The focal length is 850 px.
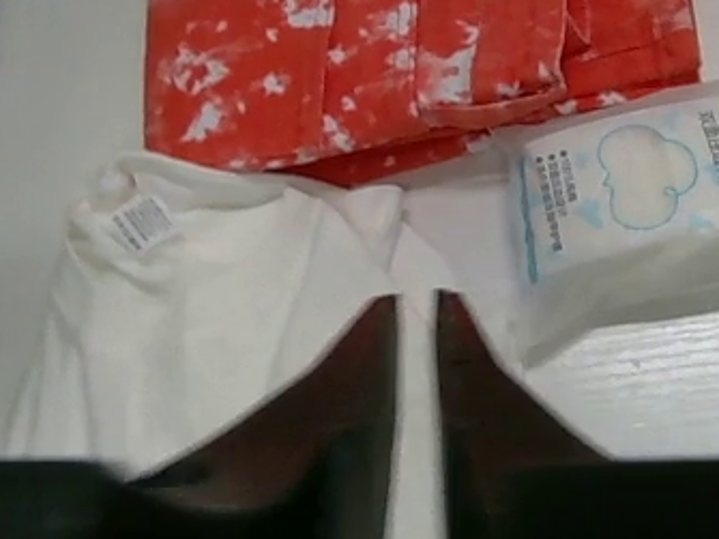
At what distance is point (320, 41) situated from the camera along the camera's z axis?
0.40 metres

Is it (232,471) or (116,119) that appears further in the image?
(116,119)

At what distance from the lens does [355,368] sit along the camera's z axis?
0.358 ft

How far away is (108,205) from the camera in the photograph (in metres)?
0.41

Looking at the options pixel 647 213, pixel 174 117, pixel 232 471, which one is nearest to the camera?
pixel 232 471

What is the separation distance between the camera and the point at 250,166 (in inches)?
15.37

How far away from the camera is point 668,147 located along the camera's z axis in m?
0.32

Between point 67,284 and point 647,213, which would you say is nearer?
point 647,213

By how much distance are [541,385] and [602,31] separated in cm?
15.9

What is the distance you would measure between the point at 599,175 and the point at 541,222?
0.03 metres

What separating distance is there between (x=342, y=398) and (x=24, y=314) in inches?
15.41

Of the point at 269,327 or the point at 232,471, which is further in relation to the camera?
the point at 269,327

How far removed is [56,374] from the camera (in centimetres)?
40.6

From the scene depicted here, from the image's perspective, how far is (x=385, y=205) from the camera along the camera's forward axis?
15.33 inches

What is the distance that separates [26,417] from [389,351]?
1.116ft

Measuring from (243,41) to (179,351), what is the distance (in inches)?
6.12

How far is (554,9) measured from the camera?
0.36 m

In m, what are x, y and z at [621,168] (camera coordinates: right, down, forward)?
(0.104, -0.040, 0.328)

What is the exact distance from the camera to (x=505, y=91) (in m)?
0.34

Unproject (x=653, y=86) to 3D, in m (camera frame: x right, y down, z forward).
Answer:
(0.128, -0.079, 0.354)

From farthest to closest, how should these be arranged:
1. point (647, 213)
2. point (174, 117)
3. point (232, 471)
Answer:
point (174, 117)
point (647, 213)
point (232, 471)

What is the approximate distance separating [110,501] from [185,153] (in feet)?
1.26

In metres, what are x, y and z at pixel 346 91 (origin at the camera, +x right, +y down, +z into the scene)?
(-0.006, -0.080, 0.381)
